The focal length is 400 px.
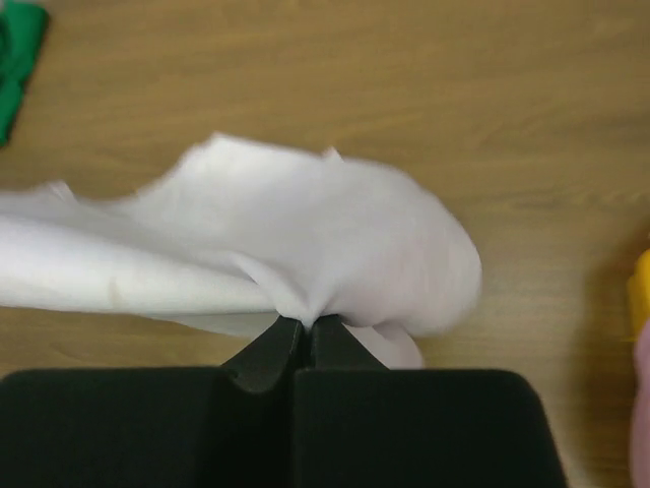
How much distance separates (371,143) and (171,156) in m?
0.22

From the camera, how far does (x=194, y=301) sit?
0.14 m

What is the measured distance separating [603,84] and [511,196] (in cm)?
13.0

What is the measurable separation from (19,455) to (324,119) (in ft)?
1.32

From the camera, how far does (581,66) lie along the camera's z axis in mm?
357

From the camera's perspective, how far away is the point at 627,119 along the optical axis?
0.34 meters

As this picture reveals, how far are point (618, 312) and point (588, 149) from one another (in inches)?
5.48

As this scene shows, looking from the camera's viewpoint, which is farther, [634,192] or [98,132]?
[98,132]

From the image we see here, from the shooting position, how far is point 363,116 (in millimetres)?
397

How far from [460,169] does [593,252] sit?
129mm

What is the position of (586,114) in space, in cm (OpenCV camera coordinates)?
(22.8, -11.6, 34.8)

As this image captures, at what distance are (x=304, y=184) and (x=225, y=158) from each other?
0.09 meters

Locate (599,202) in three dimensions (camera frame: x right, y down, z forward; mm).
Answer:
(228, -36, 331)

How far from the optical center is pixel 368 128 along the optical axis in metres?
0.39

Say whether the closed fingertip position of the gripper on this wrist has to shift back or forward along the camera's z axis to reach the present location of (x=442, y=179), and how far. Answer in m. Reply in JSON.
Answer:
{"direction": "forward", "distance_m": 0.217}

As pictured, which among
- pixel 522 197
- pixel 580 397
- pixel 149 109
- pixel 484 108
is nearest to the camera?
pixel 580 397

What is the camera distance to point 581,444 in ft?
0.98

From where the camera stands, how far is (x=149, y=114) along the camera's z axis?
460 millimetres

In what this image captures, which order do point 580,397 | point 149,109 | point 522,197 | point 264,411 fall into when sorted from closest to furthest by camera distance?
1. point 264,411
2. point 580,397
3. point 522,197
4. point 149,109

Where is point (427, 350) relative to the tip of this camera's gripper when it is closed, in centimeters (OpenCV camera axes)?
(9.1, 6.9, 19.1)

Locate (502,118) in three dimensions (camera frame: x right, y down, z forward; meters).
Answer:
(0.160, -0.117, 0.364)

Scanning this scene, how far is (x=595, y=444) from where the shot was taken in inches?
11.73

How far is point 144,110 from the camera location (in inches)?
18.20

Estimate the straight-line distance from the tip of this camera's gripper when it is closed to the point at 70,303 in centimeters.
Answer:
9.2

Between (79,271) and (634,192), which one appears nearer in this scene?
(79,271)

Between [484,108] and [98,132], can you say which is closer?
[484,108]

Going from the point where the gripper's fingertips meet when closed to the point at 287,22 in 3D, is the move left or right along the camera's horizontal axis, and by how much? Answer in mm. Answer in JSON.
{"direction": "left", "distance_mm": 38}
